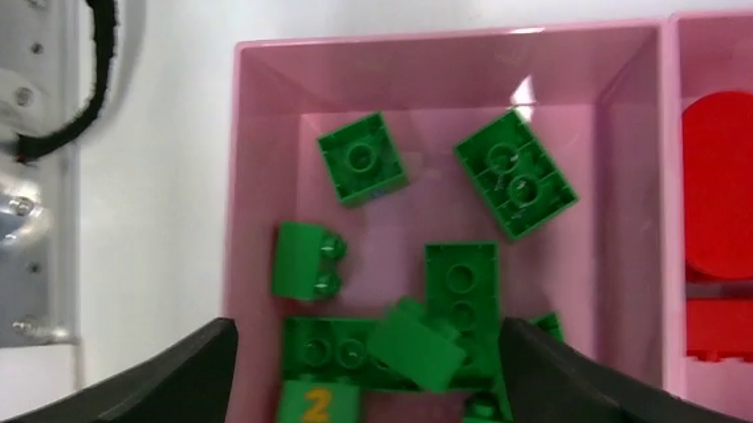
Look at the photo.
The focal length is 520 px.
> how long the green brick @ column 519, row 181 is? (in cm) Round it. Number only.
5
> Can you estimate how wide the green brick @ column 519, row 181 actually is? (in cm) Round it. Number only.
3
